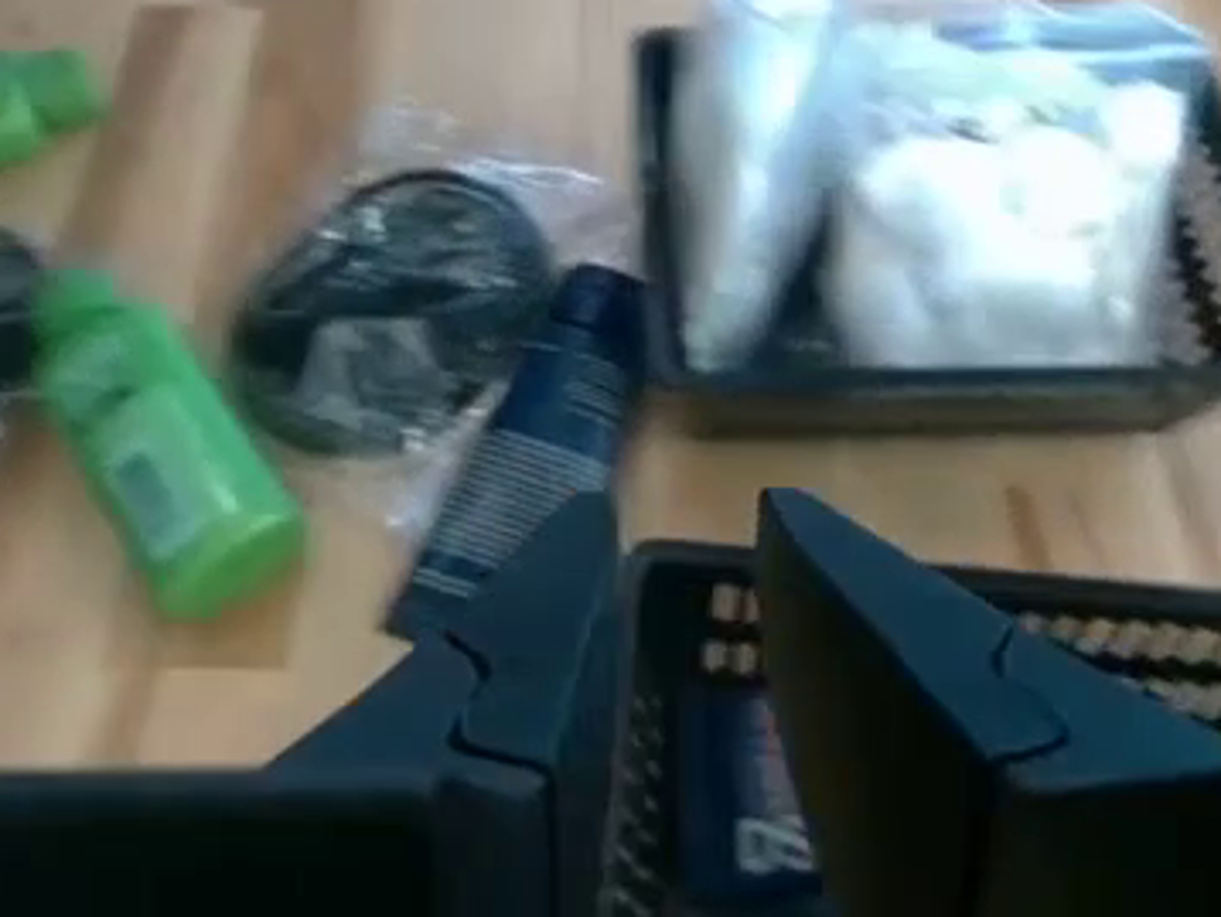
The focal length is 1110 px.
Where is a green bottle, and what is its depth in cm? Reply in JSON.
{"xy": [192, 495], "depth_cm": 25.6}
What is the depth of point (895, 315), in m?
0.27
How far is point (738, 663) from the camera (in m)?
0.24
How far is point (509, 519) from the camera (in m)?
0.27
